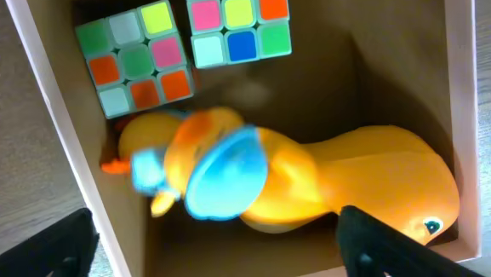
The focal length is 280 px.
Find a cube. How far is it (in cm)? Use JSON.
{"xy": [136, 64], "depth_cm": 16.0}
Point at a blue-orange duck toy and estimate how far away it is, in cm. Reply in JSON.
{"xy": [215, 162], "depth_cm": 13.8}
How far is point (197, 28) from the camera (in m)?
0.156
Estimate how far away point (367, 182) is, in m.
0.141
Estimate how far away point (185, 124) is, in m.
0.151
